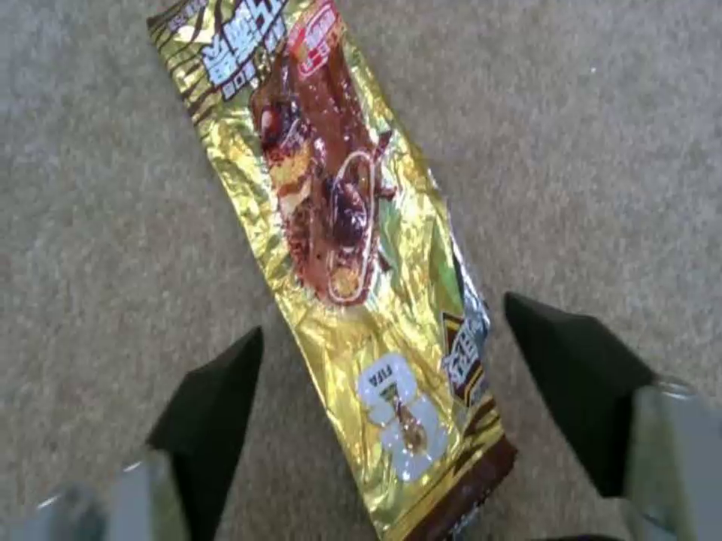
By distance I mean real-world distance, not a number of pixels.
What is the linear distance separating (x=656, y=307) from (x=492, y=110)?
0.09m

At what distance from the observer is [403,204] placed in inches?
5.17

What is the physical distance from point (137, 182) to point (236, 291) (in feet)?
0.17

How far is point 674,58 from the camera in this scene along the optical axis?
174mm

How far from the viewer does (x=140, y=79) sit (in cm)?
15.3

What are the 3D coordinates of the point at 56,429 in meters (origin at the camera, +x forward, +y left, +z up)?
(0.117, 0.098, -0.040)

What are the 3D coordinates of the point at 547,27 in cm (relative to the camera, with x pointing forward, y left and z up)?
(17.5, -8.9, 8.5)

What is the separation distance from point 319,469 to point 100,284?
92 millimetres

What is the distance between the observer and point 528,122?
6.30 inches

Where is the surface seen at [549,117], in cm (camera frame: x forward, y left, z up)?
(16.1, -8.3, 4.9)

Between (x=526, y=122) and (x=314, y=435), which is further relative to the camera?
(x=526, y=122)

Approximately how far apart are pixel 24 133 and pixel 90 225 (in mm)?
43

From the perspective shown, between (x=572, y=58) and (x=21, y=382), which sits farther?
(x=572, y=58)

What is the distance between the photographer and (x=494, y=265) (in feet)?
0.47

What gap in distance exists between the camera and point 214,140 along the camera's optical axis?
0.470ft

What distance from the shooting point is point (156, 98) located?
15.1cm

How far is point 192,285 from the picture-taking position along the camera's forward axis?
0.13 metres

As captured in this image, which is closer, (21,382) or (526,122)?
(21,382)

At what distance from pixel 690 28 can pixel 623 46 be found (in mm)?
38

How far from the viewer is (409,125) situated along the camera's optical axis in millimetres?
156

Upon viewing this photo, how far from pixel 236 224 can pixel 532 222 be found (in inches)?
4.56
